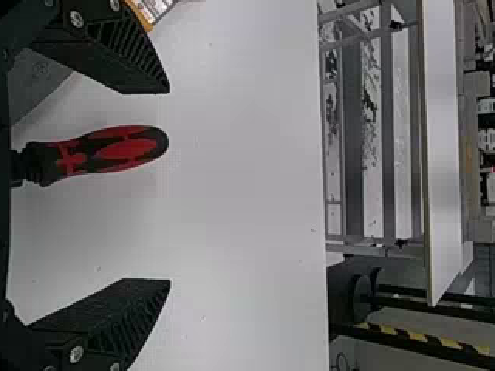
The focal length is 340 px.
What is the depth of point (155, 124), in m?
0.255
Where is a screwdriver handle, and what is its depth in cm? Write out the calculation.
Position in the image: (116, 149)
Edge pixels: (85, 135), (92, 172)
Span in the image = sqrt((92 - 85)^2 + (172 - 135)^2) = 38 px
Real span ≈ 1.9 cm
Depth = focal length * real span / span in the image = 340 * 1.9 / 38 = 17.0 cm
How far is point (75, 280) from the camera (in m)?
0.206
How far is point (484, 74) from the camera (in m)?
5.892
